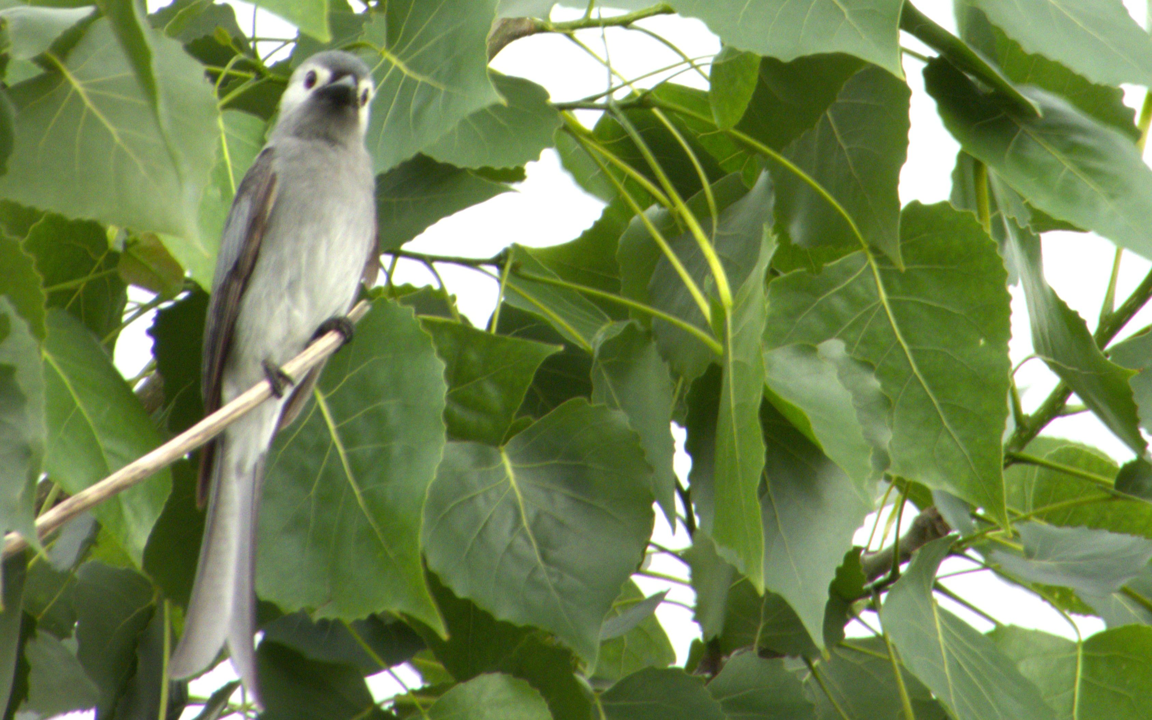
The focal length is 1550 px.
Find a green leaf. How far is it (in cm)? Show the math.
Location: (742, 430)
Endpoints: (739, 568), (766, 240)
Apparent span = √((766 − 739)² + (568 − 240)²) = 329 px
Physical span ≈ 12.1 cm
Distance = focal length × physical span ÷ apparent span = 1550 × 12.1 ÷ 329 = 57.0 cm
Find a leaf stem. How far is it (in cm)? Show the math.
Location: (680, 201)
Endpoints: (611, 99), (730, 307)
Apparent span = √((730 − 611)² + (307 − 99)²) = 240 px
Physical span ≈ 10.2 cm
Distance = focal length × physical span ÷ apparent span = 1550 × 10.2 ÷ 240 = 65.9 cm
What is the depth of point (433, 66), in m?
0.616
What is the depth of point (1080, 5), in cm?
64.2
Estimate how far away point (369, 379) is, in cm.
62.2
